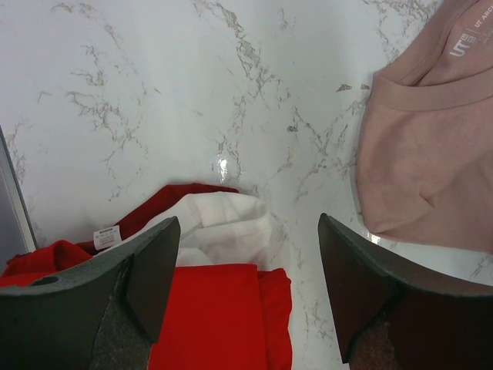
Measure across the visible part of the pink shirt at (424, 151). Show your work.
True size ≈ 20.9 cm
Endpoints: (424, 28), (424, 243)
Size in pixels = 243 - 28 = 215 px
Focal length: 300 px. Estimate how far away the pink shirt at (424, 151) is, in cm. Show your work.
Depth = focal length × true size / size in pixels = 300 × 20.9 / 215 = 29.2 cm
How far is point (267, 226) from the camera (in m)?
0.276
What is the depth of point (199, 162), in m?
0.304
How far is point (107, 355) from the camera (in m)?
0.077
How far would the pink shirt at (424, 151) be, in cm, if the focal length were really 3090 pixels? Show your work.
Depth = focal length × true size / size in pixels = 3090 × 20.9 / 215 = 300.4 cm
